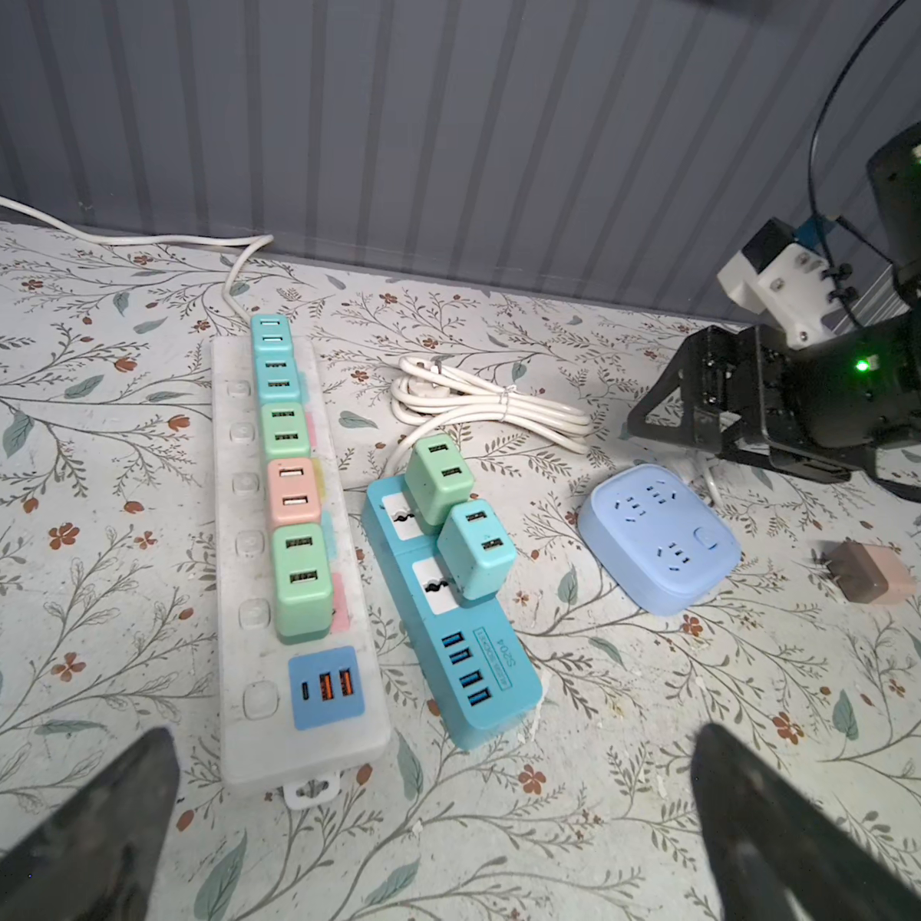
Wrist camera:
<question>Sorting the shorter teal power strip at pixel (492, 679) and the socket block at pixel (660, 537) by pixel x in ascending order, which comes first, the socket block at pixel (660, 537) or the shorter teal power strip at pixel (492, 679)? Return JSON.</question>
<answer>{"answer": "the shorter teal power strip"}</answer>
<question>If the shorter teal power strip at pixel (492, 679) tows the socket block at pixel (660, 537) behind it, which way is the pair heading in the image, left or right? Return JSON.</question>
<answer>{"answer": "left"}</answer>
<question>In the camera image, does the long frosted-white power strip at pixel (246, 559) fail to be on the gripper's left? Return JSON.</question>
<answer>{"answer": "no"}</answer>
<question>If the camera pans left, will the long frosted-white power strip at pixel (246, 559) drift toward the middle of the frame? Return JSON.</question>
<answer>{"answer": "yes"}</answer>
